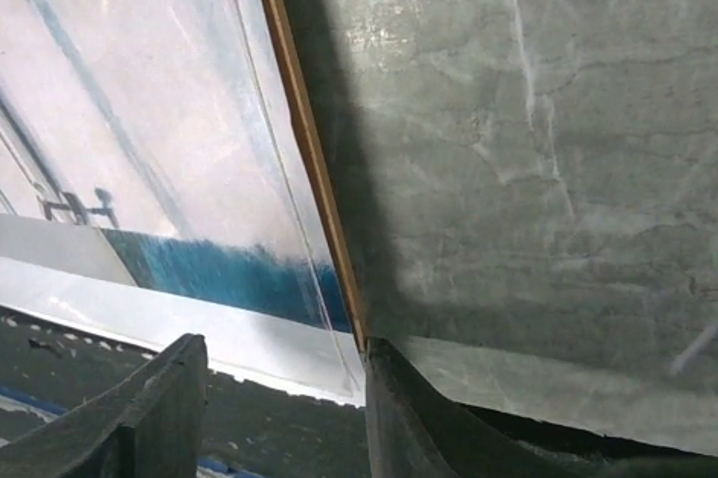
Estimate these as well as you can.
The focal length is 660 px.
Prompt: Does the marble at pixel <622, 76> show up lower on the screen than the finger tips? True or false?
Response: false

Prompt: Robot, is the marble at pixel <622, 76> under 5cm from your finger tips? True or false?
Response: false

